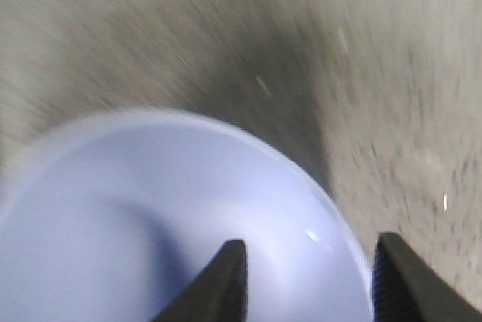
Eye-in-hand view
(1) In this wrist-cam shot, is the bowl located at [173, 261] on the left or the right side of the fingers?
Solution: Pretty sure it's left.
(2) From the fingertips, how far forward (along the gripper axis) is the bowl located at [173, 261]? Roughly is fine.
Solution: Looks like 0.10 metres.
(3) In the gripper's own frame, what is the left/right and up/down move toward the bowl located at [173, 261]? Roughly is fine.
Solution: You'd move 0.07 metres to the left and 0.06 metres down.
